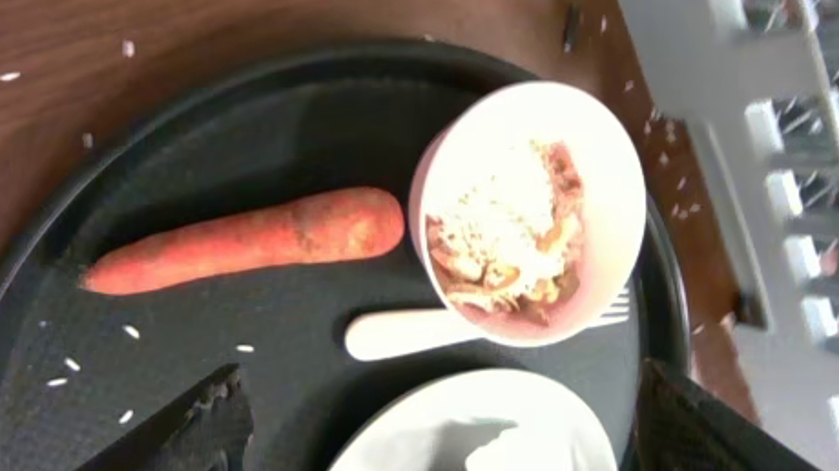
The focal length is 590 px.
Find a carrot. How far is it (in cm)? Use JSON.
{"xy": [340, 227], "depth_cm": 25.2}
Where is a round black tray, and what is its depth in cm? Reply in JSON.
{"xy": [323, 119], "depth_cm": 27.5}
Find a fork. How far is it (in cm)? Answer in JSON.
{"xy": [387, 334], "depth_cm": 29.0}
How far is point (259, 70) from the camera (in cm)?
25.3
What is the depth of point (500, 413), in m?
0.320
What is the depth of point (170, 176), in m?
0.249
